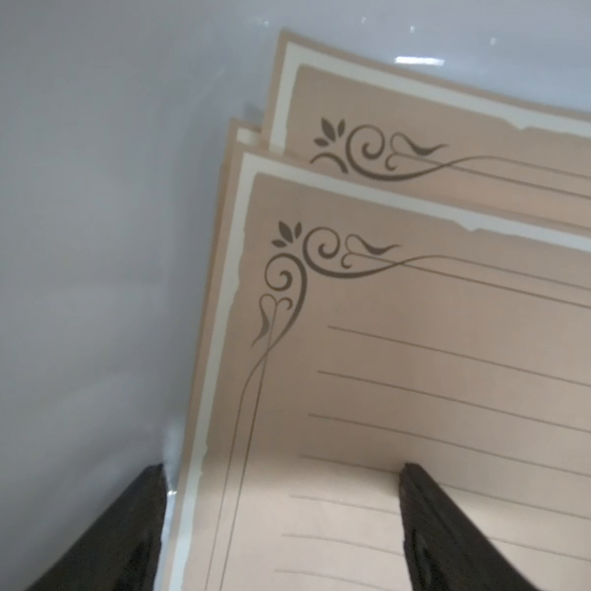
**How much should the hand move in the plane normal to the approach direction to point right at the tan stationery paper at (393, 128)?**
Right 1 inch / up 3 inches.

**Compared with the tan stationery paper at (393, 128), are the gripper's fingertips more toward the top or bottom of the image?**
The gripper's fingertips are nearer the bottom of the image than the tan stationery paper at (393, 128).

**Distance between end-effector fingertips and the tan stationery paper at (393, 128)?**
4 inches.

